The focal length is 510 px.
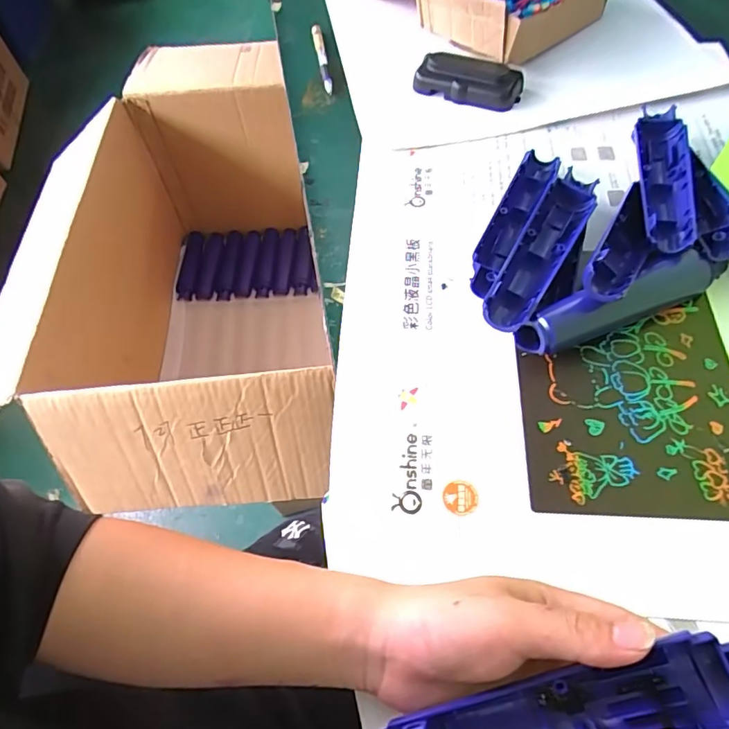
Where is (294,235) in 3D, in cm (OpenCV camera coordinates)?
(-14.5, -26.8, 106.8)

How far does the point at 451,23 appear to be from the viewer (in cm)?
58.9

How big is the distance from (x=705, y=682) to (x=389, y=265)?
0.326m

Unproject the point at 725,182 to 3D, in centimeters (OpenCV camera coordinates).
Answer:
(29.4, -14.8, 41.7)

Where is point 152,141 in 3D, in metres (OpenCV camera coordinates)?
(-0.381, -0.400, 0.919)

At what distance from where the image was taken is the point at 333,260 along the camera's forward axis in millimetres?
433

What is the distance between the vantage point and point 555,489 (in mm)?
321

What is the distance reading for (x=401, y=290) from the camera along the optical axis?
16.07 inches

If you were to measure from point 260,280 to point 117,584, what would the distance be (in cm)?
79.5

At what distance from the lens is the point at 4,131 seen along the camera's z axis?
6.660 feet

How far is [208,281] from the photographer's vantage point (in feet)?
3.278

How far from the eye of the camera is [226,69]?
1.036 meters

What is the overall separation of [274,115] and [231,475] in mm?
616

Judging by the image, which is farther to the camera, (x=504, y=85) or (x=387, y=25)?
(x=387, y=25)

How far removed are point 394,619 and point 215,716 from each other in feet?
0.546

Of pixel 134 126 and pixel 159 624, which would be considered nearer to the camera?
pixel 159 624

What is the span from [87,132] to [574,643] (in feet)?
3.391

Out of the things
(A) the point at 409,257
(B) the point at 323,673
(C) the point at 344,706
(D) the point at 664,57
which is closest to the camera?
(B) the point at 323,673

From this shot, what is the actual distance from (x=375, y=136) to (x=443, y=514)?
415 mm

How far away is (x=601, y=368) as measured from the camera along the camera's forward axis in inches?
14.40

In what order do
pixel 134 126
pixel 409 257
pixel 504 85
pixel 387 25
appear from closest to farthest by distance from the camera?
1. pixel 409 257
2. pixel 504 85
3. pixel 387 25
4. pixel 134 126

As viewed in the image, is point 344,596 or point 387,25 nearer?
point 344,596

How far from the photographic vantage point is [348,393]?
0.361 m
